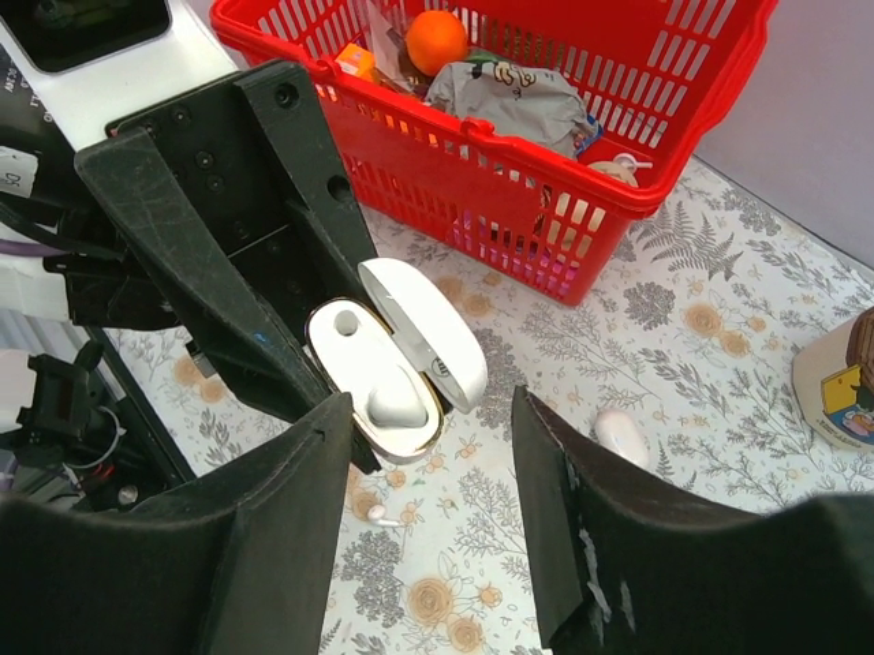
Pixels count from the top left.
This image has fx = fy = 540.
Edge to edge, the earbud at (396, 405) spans 0.014 meters.
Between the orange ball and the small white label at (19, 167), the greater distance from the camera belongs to the orange ball.
